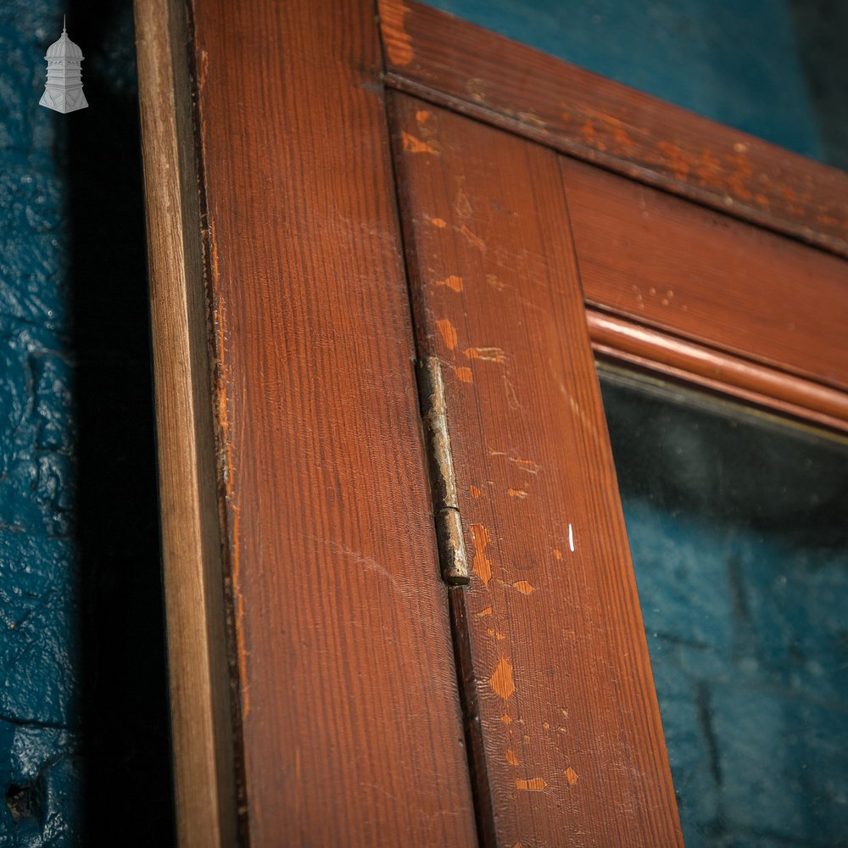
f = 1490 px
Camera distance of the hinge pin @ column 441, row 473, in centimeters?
60.0 centimeters
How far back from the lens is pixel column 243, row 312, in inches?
23.2 inches
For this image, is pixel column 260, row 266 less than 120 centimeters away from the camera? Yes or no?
Yes
